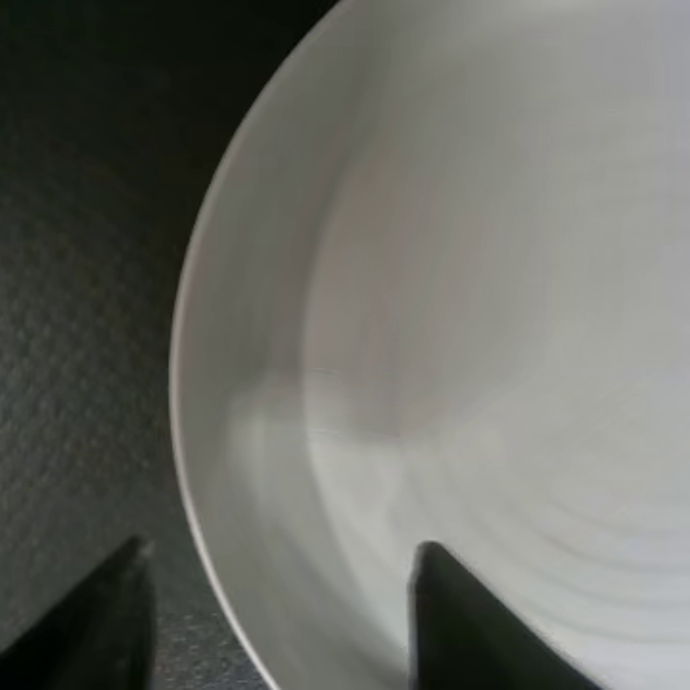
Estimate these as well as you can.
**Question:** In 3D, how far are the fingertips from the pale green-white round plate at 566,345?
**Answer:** The fingertips are 7.7 cm from the pale green-white round plate at 566,345.

